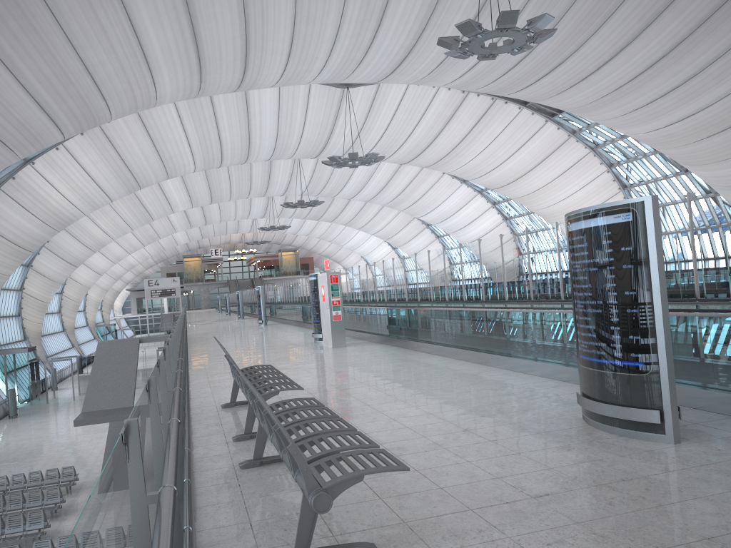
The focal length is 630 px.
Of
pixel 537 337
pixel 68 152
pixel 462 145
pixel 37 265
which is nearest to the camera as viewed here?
pixel 537 337

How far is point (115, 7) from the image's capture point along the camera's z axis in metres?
21.7

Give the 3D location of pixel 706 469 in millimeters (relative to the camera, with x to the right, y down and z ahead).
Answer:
(2212, 1272, 4108)

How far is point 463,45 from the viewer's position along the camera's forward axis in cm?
2126

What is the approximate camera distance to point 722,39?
28.7 m

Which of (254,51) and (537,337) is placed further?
(254,51)

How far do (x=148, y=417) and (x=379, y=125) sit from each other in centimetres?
4358

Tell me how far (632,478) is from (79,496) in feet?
72.6

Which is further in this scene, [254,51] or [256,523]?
[254,51]

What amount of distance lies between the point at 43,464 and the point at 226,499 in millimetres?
26812

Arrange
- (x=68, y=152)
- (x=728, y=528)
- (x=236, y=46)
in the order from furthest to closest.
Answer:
(x=68, y=152) → (x=236, y=46) → (x=728, y=528)

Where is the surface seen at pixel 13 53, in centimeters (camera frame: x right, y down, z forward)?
(-1186, -741, 2131)

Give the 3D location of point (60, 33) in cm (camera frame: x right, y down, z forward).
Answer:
(-1040, -819, 2158)

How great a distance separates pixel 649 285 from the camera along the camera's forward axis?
4818 millimetres

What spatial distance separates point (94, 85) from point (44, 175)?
15.9 m

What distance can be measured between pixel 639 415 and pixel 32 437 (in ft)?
116

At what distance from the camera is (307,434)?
4.05 meters

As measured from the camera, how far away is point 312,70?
29696 millimetres

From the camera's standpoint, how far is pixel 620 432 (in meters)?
5.10

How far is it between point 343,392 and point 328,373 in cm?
212

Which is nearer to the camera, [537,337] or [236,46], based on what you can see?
[537,337]

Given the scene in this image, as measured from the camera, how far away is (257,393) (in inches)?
119

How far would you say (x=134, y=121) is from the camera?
37797 mm
